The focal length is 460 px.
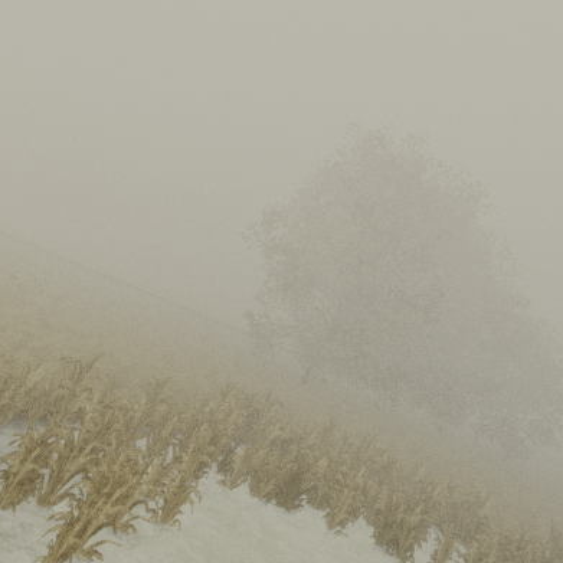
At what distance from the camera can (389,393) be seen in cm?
3043

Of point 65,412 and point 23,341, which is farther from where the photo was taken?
point 23,341

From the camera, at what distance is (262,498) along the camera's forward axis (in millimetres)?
12117

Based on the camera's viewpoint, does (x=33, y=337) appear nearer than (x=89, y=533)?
No

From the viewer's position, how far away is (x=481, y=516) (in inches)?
628

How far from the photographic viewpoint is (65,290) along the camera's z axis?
27.4 meters

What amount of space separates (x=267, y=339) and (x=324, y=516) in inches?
854

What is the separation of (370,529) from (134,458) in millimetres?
8954

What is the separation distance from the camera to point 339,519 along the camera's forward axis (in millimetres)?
12106

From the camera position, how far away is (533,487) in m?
30.5

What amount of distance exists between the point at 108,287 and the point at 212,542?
100 ft

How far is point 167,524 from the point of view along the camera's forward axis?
9.77 metres

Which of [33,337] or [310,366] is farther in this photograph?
[310,366]

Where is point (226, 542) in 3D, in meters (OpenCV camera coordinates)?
(-1.25, 5.82, 10.31)

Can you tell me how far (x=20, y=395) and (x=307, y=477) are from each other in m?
7.09

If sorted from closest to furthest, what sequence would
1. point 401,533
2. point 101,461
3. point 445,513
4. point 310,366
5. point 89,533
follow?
point 89,533, point 101,461, point 401,533, point 445,513, point 310,366

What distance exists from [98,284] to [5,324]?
1972cm

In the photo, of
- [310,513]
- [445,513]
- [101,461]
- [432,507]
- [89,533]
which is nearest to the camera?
[89,533]

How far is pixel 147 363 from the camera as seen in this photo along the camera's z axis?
736 inches

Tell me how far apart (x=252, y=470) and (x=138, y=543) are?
4920 millimetres
